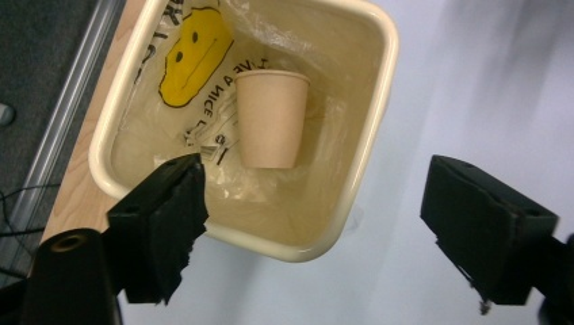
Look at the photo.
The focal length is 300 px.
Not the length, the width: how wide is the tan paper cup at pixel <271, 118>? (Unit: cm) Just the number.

5.8

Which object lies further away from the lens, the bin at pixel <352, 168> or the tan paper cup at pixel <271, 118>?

tan paper cup

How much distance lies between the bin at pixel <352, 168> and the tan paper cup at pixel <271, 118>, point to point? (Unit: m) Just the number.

0.110

